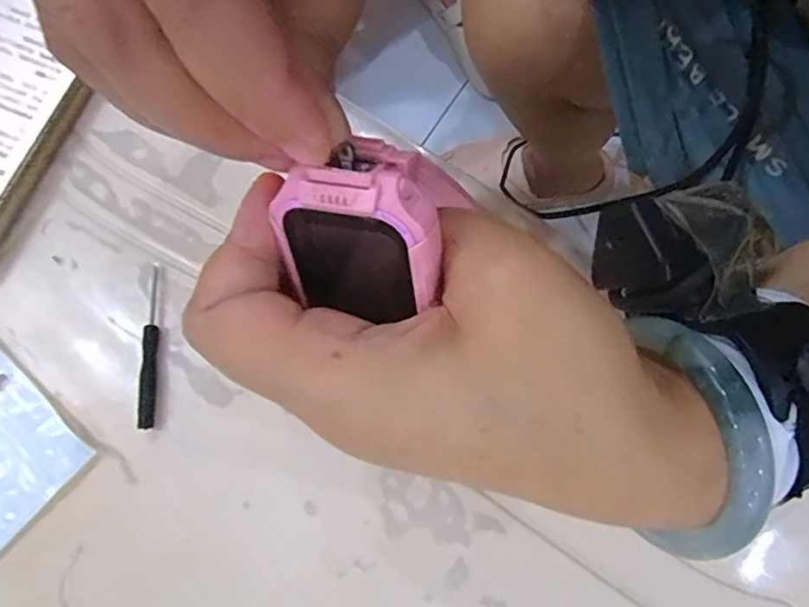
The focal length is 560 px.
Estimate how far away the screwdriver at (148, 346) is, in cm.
25.1
